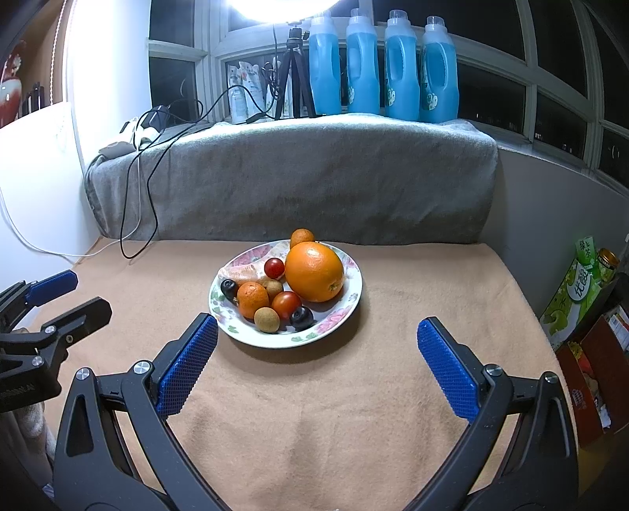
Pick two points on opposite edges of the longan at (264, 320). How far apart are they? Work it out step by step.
True span ~ 2.7 cm
Endpoints: (253, 320), (280, 320)
Span in pixels = 280 - 253 = 27 px
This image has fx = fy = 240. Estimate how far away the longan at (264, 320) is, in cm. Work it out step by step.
Distance from the camera = focal length * true span / span in pixels = 240 * 2.7 / 27 = 24.0 cm
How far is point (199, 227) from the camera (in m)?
0.402
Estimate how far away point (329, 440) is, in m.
0.146
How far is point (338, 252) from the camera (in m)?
0.316
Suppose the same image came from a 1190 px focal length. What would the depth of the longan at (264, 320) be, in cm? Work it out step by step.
Distance from the camera = focal length * true span / span in pixels = 1190 * 2.7 / 27 = 119.0 cm
